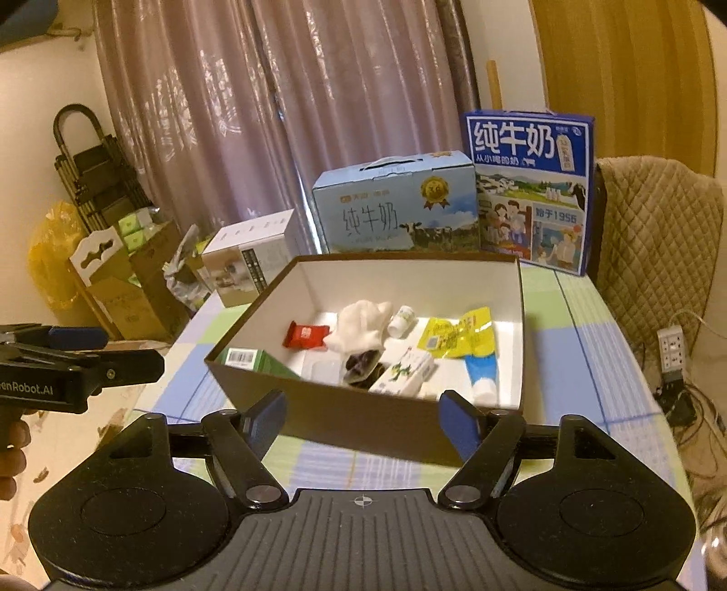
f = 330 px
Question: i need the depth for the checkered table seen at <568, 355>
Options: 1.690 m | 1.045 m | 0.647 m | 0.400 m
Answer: 0.400 m

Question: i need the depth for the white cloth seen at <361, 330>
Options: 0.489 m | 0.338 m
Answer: 0.489 m

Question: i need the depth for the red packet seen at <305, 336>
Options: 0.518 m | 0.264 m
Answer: 0.518 m

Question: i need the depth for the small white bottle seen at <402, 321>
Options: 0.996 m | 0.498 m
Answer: 0.498 m

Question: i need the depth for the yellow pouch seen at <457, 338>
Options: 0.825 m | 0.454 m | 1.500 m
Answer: 0.454 m

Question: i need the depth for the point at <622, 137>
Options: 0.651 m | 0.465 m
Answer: 0.465 m

